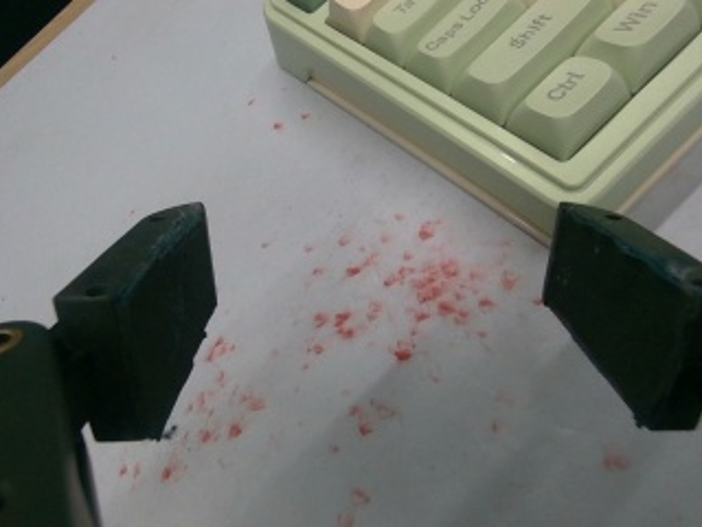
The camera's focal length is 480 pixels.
In the real scene, point (119, 396) and point (685, 383) are separated by 9.1 cm, point to point.
Measured in 3D, the distance from point (86, 319) to point (137, 407) is 1.7 cm.
From the look of it, point (86, 319) is 7.1 cm from the camera.
Relative to the camera, point (119, 396) sits at a depth of 7.5 cm.
The depth of point (685, 383) is 7.7 cm.
